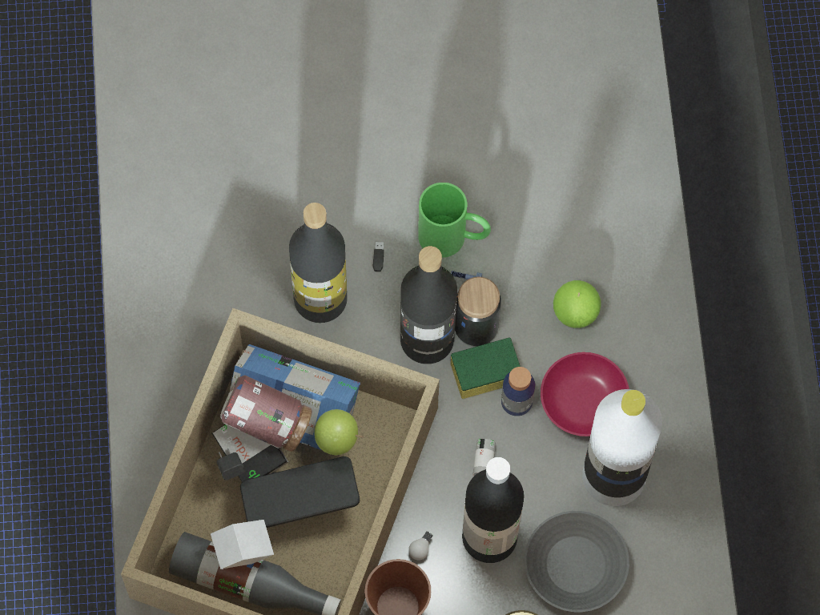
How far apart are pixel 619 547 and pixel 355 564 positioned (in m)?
0.359

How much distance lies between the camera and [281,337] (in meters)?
3.539

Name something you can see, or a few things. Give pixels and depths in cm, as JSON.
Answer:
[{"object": "bottle", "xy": [318, 267], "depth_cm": 348.4}, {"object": "block", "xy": [242, 544], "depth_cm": 340.8}]

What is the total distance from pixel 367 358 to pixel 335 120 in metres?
0.434

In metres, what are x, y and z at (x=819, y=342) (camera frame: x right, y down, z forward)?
(0.693, 0.059, 4.392)

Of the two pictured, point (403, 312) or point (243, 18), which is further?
point (243, 18)

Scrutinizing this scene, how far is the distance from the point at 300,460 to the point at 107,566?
768mm

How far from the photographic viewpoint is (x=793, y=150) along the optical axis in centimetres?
452.2

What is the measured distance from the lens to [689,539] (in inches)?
139.82

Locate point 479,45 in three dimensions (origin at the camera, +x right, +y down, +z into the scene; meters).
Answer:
(0.102, -0.387, 3.826)

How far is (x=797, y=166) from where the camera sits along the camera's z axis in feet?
14.803

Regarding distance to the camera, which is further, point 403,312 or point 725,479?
point 725,479

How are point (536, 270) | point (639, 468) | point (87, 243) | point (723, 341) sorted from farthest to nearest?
point (87, 243)
point (723, 341)
point (536, 270)
point (639, 468)

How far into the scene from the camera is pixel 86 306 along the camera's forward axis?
14.458 feet

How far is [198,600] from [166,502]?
0.156 m

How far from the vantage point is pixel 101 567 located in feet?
13.909

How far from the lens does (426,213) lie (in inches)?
145.29

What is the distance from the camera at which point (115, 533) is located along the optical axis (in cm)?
354.9
